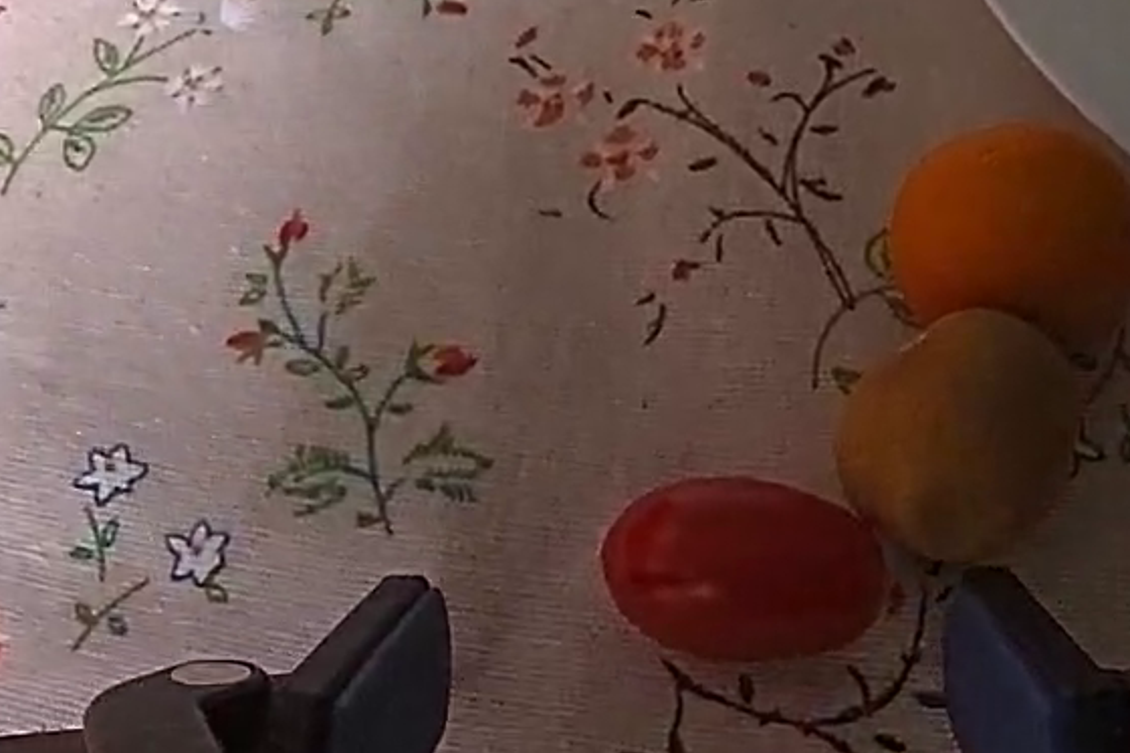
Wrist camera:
<question>Is it wrong to say the red tomato at [709, 564] isn't to the right of the yellowish fruit at [957, 437]? Answer in JSON.</question>
<answer>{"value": "no"}</answer>
<question>A vertical line sweeps across the photo from left to right. Which does it reach last, the red tomato at [709, 564] or the yellowish fruit at [957, 437]? Answer in JSON.</question>
<answer>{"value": "the yellowish fruit"}</answer>
<question>With image rows numbered from the top starting at zero, is the row number of the yellowish fruit at [957, 437] smaller than that of the red tomato at [709, 564]? Answer in JSON.</question>
<answer>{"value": "yes"}</answer>
